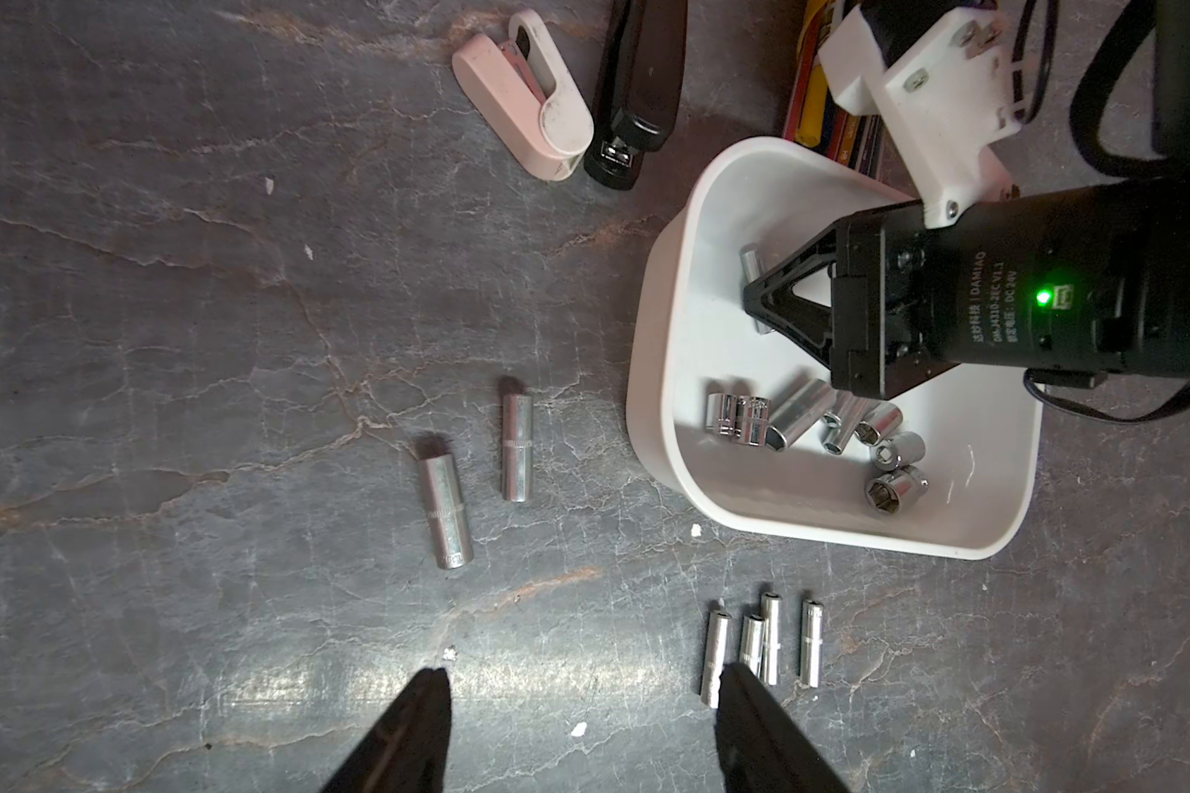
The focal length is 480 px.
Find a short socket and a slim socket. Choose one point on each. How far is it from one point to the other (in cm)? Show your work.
Short socket: at (890, 491), depth ≈ 30.6 cm
Slim socket: at (438, 474), depth ≈ 21.2 cm
Offset in the image plane ≈ 26.3 cm
Depth offset = 30.6 - 21.2 = 9.4 cm
Distance = √(offset in the image plane² + depth offset²) = √(26.3² + 9.4²) = 27.9 cm
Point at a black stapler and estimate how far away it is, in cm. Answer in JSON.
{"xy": [636, 103], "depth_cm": 21.4}
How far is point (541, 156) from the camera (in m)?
0.224
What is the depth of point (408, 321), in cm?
22.2
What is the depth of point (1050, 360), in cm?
16.1
